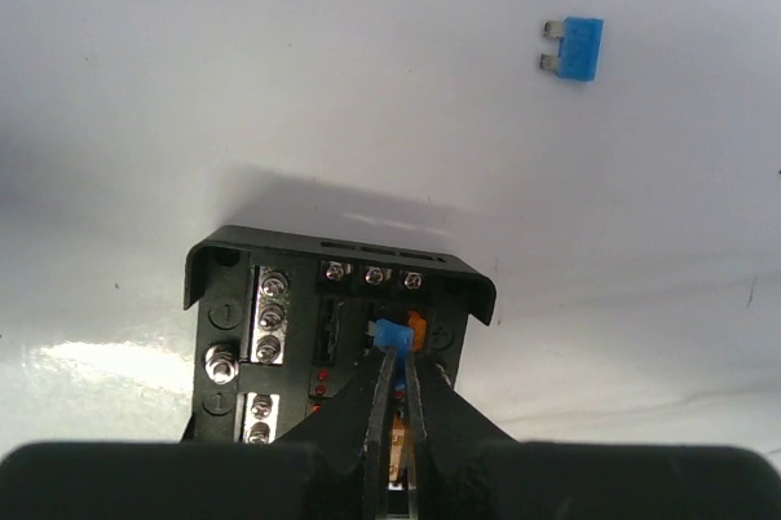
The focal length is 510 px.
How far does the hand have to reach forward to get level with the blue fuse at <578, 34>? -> 8.9 cm
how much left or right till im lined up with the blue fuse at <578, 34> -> right by 6.1 cm
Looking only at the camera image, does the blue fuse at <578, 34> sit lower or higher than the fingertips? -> higher
